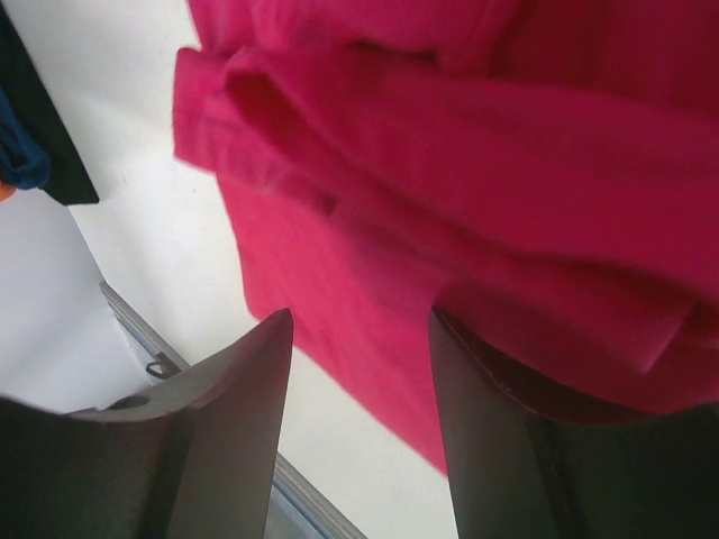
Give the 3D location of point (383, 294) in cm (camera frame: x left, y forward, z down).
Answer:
(-0.8, 16.1, 0.7)

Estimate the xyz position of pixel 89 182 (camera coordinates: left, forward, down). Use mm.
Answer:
(281, 450, -96)

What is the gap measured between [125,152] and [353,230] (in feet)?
0.879

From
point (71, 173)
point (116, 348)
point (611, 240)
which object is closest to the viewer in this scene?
point (611, 240)

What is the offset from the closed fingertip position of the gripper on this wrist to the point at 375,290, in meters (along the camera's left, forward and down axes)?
(-0.007, 0.013, -0.012)

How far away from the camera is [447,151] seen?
0.313 ft

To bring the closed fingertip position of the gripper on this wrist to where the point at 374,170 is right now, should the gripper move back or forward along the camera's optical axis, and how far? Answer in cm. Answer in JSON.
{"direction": "back", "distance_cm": 4.5}

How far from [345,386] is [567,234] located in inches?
6.12

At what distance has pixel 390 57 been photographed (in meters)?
0.104

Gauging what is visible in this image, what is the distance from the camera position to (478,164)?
9.3 cm

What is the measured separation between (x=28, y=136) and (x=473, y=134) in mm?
469

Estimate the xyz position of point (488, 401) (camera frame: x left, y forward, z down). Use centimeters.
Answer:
(-2.3, 8.1, 2.3)

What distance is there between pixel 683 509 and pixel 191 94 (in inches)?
7.21

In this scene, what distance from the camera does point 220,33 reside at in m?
0.171

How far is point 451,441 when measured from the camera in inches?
4.55

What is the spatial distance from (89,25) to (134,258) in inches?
10.40

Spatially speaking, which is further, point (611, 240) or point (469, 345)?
point (469, 345)

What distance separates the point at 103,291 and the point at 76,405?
0.254m

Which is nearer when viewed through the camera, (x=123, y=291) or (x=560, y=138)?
(x=560, y=138)

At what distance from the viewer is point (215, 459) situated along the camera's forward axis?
7.5 cm

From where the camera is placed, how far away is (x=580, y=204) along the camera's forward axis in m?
0.084

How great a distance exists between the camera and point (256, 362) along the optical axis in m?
0.102

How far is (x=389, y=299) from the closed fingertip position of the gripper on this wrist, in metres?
0.018

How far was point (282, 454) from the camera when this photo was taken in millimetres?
431

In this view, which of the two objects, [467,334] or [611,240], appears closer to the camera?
[611,240]

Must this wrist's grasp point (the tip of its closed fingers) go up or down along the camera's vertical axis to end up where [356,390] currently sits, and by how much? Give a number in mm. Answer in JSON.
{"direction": "down", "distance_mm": 38}

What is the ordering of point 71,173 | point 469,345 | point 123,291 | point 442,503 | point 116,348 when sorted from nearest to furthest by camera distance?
point 469,345, point 442,503, point 71,173, point 123,291, point 116,348
